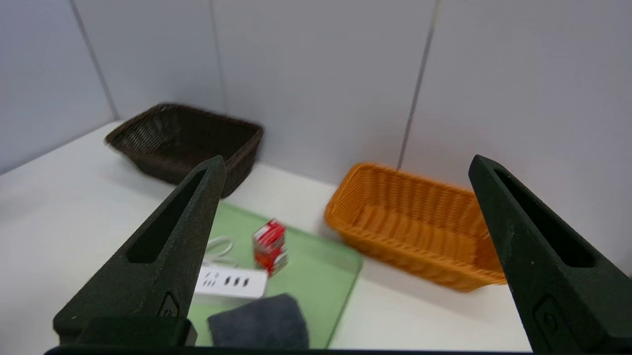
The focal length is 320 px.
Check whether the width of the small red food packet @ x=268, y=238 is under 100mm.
yes
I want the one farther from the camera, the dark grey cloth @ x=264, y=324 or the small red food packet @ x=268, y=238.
the small red food packet
